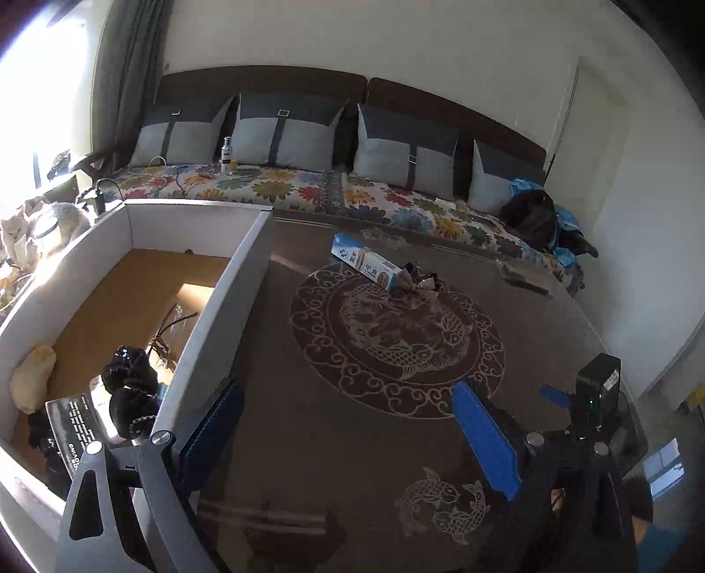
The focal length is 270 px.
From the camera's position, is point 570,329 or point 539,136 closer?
point 570,329

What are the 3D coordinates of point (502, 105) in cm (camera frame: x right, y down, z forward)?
(100.5, -128.2, 116.2)

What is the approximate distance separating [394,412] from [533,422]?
22.9 cm

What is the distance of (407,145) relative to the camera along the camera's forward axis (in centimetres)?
116.8

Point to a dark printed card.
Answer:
(74, 430)

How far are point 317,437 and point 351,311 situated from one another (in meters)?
0.203

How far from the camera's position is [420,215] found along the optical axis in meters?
1.002

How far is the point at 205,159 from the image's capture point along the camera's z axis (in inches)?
44.57

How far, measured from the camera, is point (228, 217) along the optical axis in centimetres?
39.5

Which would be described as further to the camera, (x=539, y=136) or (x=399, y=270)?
(x=539, y=136)

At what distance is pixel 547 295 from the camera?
2.021 ft

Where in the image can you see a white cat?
[39, 228]

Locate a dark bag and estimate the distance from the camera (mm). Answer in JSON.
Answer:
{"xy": [532, 216], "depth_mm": 1148}

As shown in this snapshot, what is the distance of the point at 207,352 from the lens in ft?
0.677

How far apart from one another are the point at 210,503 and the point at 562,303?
2.933ft

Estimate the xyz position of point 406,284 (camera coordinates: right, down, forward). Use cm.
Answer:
(10.8, -3.8, 47.1)

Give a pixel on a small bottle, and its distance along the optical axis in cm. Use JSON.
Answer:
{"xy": [226, 155], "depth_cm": 95.3}

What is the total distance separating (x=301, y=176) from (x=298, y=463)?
1149mm

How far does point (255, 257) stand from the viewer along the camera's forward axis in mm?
348

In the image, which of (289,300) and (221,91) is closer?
(289,300)

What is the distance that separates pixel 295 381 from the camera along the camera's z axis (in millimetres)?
303

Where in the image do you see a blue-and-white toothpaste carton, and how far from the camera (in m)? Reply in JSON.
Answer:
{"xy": [368, 262], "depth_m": 0.468}

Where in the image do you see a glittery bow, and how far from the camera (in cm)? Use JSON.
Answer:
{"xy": [418, 283], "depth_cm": 46.4}
